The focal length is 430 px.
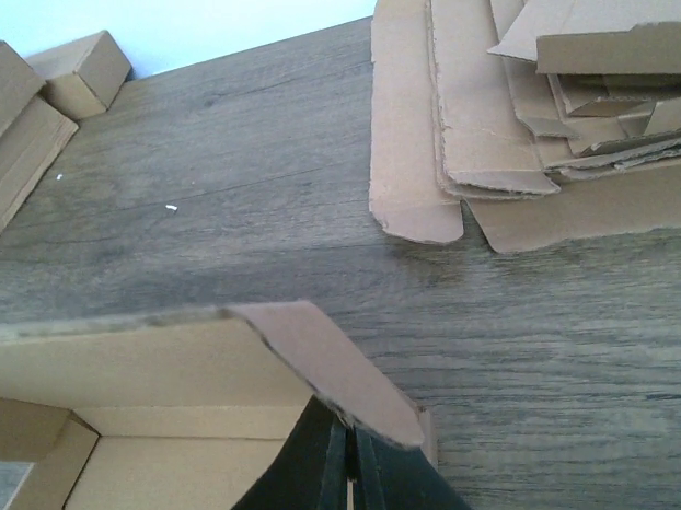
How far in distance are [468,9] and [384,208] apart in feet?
0.746

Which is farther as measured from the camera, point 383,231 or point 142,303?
point 142,303

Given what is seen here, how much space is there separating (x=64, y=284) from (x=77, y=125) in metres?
0.250

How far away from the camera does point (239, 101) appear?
16.85 inches

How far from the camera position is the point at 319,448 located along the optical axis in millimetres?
65

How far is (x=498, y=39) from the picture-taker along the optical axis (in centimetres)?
32.8

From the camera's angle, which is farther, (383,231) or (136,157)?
(136,157)

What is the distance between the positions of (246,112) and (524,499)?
376 mm

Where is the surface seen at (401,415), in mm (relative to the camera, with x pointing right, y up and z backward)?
(11, -28, -76)

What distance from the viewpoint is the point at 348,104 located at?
37.0 cm

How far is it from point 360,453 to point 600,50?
0.218 meters

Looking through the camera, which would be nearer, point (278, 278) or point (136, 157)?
point (278, 278)

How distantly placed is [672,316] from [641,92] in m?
0.127

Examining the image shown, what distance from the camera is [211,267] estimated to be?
1.007 ft

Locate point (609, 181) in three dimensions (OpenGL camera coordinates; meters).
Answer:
(0.150, 0.041, -0.235)

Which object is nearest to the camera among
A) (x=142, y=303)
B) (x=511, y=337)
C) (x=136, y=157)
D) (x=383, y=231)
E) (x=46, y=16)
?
(x=511, y=337)

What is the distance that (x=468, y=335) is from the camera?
0.223 meters

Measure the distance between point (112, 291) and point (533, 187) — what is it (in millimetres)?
300

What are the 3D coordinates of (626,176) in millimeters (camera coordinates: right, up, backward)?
(160, 44, -235)

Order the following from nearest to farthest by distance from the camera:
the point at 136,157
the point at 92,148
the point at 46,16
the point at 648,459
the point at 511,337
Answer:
1. the point at 648,459
2. the point at 511,337
3. the point at 136,157
4. the point at 92,148
5. the point at 46,16

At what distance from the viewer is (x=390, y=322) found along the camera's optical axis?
9.48 inches

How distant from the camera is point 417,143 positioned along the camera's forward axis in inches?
12.20

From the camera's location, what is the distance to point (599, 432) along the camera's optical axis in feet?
0.596
